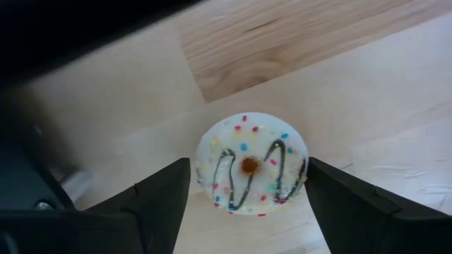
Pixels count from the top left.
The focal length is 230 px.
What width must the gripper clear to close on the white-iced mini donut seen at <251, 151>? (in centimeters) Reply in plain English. Width-wise, the white-iced mini donut seen at <251, 151> comes in at 4.8 centimeters.
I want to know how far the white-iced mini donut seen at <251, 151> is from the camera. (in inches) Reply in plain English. The distance from the camera to the white-iced mini donut seen at <251, 151> is 3.8 inches.
